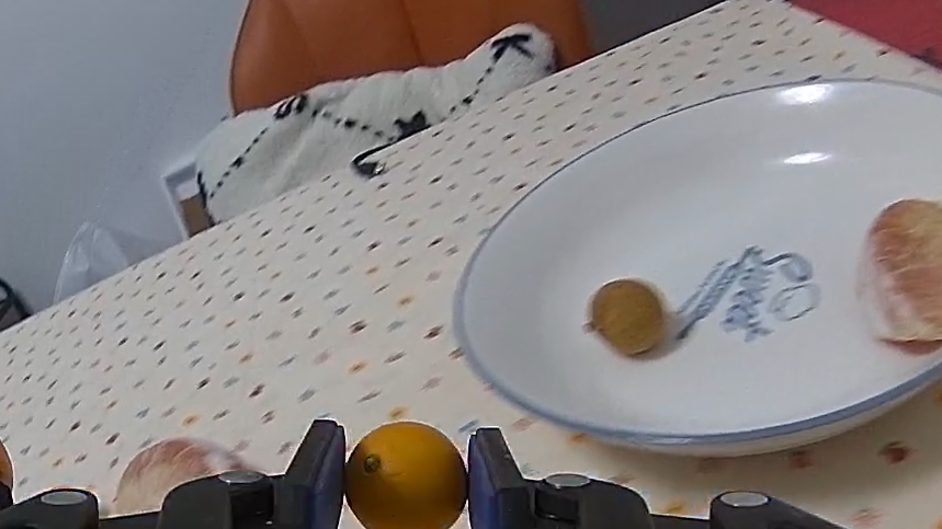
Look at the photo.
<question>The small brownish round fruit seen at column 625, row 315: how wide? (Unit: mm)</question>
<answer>Roughly 31mm</answer>
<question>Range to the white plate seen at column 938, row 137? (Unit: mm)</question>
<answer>Roughly 259mm</answer>
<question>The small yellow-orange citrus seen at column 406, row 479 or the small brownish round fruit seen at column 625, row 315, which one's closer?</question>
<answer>The small yellow-orange citrus</answer>
